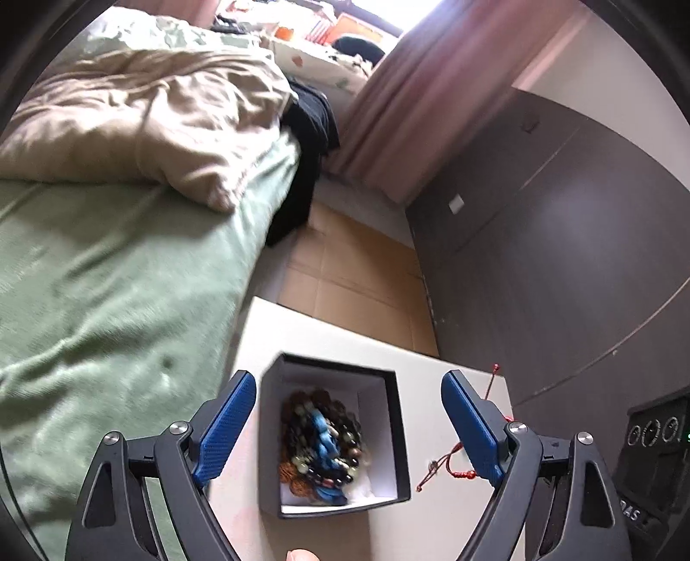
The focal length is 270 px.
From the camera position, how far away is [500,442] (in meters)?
0.07

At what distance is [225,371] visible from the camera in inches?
8.88

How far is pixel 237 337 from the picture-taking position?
26.6 cm

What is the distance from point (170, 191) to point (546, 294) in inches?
37.97

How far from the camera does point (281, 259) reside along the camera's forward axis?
928 mm

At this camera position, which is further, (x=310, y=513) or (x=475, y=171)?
(x=475, y=171)

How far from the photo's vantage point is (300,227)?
108.0 cm

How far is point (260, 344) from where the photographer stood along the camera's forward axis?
9.25 inches

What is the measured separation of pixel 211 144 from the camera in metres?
0.29

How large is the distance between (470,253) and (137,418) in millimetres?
1197

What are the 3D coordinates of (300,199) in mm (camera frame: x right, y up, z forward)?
(-163, 349, 870)

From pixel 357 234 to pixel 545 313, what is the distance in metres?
0.90

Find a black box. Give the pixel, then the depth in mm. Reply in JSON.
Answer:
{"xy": [401, 436], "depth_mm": 190}

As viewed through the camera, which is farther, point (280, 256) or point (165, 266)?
point (280, 256)

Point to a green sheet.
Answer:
(108, 294)

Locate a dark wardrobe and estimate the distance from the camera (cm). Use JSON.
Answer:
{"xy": [561, 242], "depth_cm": 65.7}

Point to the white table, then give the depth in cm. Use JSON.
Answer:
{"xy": [311, 337], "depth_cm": 26.9}

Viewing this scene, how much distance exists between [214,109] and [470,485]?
668 millimetres

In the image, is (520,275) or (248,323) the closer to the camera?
(248,323)

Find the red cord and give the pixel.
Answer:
[446, 461]

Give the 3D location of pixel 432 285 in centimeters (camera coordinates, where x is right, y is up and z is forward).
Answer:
(41.2, 6.8, 124.2)

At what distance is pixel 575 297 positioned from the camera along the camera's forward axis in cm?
57.6
